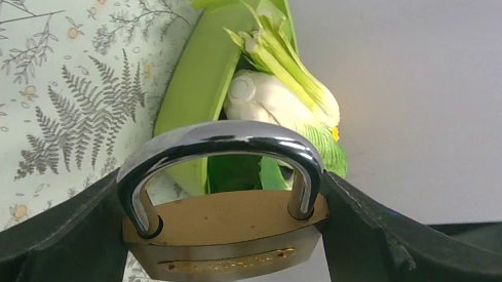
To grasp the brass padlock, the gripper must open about 5.4 cm.
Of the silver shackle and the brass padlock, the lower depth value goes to the silver shackle.
